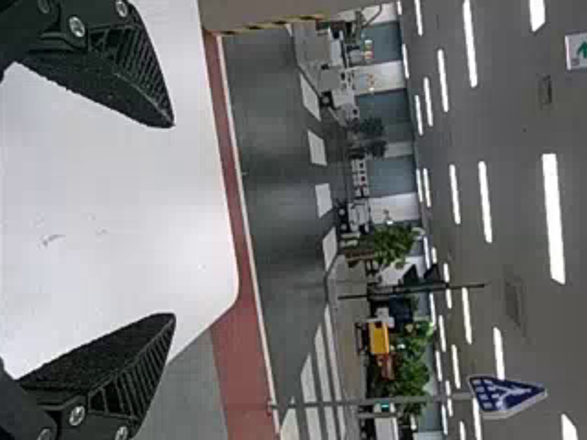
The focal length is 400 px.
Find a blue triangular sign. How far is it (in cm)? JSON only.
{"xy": [507, 396], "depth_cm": 271.2}
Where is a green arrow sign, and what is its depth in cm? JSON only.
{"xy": [584, 50], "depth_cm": 268.3}
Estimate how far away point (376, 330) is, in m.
9.06
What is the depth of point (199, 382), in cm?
234.8
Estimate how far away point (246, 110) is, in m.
3.58
